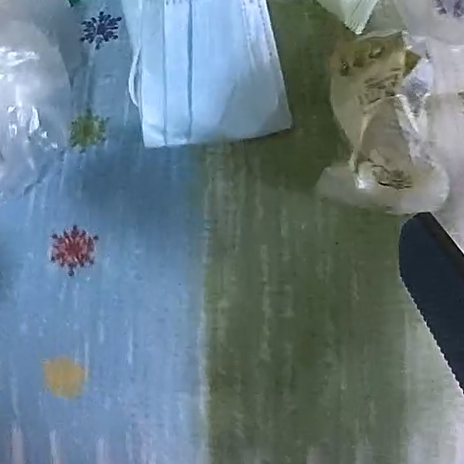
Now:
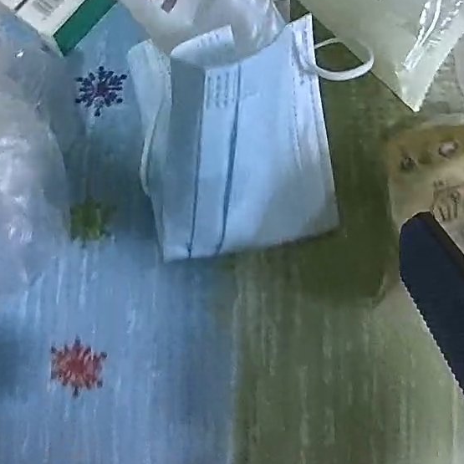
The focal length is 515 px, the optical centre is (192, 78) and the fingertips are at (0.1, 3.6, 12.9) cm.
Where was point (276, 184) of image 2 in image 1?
[234, 84]
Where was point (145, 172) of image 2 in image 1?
[132, 86]
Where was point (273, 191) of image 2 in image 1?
[232, 89]
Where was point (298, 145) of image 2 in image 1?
[251, 52]
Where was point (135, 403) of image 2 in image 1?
[120, 279]
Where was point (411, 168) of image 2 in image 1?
[348, 71]
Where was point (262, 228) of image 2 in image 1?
[224, 119]
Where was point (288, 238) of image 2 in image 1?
[249, 135]
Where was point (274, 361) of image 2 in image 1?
[239, 240]
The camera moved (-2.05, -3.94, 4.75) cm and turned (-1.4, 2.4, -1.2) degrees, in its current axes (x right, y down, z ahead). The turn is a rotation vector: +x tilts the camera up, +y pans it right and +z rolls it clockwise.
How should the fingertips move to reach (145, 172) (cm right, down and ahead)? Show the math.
Match in image 1: (132, 86)
Lens distortion: small
Without the rotation = (132, 86) rotated by (1.4, -2.4, 1.2) degrees = (110, 72)
Parallax in y = 72 − 172 = -100 px
Pixels from centre = 72 − 78 = -6 px
Depth = (focal length × move down − pixels from centre × move ahead) / parallax = (515 × (-3.94) − (-6) × 4.75) / (-100) = (-2029.1 − (-28.5)) / (-100) = -2000.6 / (-100) = 20.0 cm
Right of the camera = (x − centre x) × depth / focal length = (145 − 192) × 20.0 / 515 = -1.8 cm
Down from the camera = (y − centre y) × depth / focal length = (172 − 78) × 20.0 / 515 = 3.7 cm
Offset = (right, down, depth) − fingertips = (-1.8, 3.7, 20.0) − (0.1, 3.6, 12.9) = (-1.9, 0.1, 7.1) cm
Is that point where the fingertips would close? no
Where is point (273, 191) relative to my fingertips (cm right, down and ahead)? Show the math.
Match in image 1: (232, 89)
Lens distortion: small
Without the rotation = (232, 89) rotated by (1.4, -2.4, 1.2) degrees = (210, 77)
Parallax in y = 77 − 191 = -114 px
Pixels from centre = 77 − 78 = -1 px
Depth = (focal length × move down − pixels from centre × move ahead) / parallax = (515 × (-3.94) − (-1) × 4.75) / (-114) = (-2029.1 − (-4.75)) / (-114) = -2024.35 / (-114) = 17.8 cm
Right of the camera = (x − centre x) × depth / focal length = (273 − 192) × 17.8 / 515 = 2.8 cm
Down from the camera = (y − centre y) × depth / focal length = (191 − 78) × 17.8 / 515 = 3.9 cm
Offset = (right, down, depth) − fingertips = (2.8, 3.9, 17.8) − (0.1, 3.6, 12.9) = (2.7, 0.3, 4.9) cm
Is that point where the fingertips would close? no
